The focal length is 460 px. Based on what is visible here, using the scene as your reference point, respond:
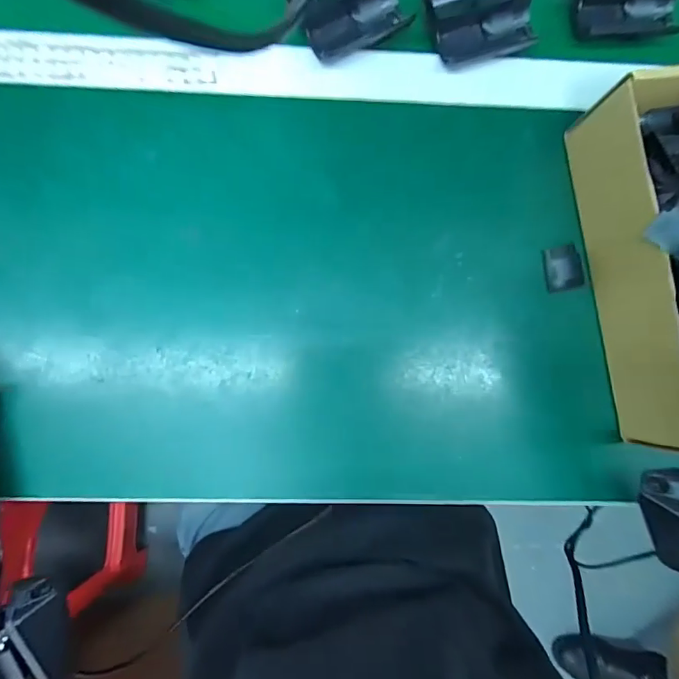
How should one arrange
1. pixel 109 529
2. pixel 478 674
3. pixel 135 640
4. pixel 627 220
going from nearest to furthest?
pixel 478 674 → pixel 627 220 → pixel 135 640 → pixel 109 529

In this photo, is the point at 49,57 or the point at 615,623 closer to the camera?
the point at 49,57

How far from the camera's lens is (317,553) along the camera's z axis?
0.417 meters

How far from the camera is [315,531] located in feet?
1.411

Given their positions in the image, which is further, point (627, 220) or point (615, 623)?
point (615, 623)

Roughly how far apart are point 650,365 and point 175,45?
404 mm

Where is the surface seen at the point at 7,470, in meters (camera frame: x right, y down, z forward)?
(-0.223, 0.088, 0.302)

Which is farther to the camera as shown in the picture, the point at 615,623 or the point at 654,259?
the point at 615,623

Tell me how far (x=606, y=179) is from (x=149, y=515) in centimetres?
98.9

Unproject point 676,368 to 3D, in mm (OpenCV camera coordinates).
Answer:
(198, 17, 278)

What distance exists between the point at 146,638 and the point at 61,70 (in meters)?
0.742

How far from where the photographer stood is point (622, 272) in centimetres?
31.2

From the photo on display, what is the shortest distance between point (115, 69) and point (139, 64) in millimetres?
18

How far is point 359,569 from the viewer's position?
400 millimetres

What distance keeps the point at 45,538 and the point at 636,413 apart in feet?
3.693

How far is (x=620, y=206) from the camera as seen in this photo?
0.997ft

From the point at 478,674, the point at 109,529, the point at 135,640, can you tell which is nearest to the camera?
the point at 478,674

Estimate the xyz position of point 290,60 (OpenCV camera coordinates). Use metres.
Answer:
(-0.038, -0.213, 0.339)

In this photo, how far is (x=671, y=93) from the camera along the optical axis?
307 mm

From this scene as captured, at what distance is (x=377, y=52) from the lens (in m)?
0.344

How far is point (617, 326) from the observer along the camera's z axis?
0.324 meters

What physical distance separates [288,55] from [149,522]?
3.044 ft

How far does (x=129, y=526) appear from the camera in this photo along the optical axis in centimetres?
87.7
